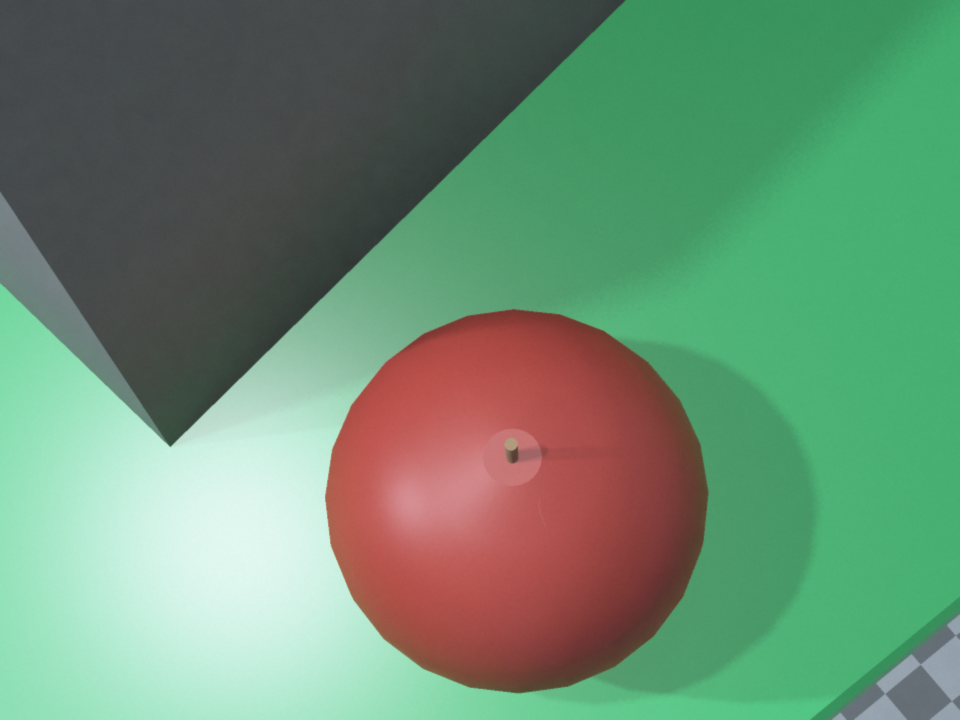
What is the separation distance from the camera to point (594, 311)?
1.774 feet

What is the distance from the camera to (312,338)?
0.54 meters

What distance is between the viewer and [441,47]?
1.598 ft

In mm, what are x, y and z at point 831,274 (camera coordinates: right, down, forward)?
(82, -20, 541)

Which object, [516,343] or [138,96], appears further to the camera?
[516,343]

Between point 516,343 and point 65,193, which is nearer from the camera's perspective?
point 65,193

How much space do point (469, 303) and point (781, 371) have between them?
74mm

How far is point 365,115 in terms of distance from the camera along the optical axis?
1.577ft

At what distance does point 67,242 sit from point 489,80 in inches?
5.68

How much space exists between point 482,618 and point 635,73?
0.16 m

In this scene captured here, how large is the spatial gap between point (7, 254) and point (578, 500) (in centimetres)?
12.4

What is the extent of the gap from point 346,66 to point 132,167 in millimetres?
61

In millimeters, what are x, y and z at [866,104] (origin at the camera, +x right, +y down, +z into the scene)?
(92, -61, 553)

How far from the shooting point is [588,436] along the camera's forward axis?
458 millimetres

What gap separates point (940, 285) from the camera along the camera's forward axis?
1.769ft

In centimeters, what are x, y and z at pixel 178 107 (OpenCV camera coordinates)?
(-5.3, -4.4, 40.6)

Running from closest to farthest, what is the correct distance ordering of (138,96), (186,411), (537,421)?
(138,96)
(537,421)
(186,411)

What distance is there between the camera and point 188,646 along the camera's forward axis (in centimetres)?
52.2

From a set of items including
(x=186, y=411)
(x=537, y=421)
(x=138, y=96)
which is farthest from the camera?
(x=186, y=411)

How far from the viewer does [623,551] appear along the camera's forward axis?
0.46m

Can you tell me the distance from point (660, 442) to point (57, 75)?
0.16 m

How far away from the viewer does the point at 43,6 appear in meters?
0.34
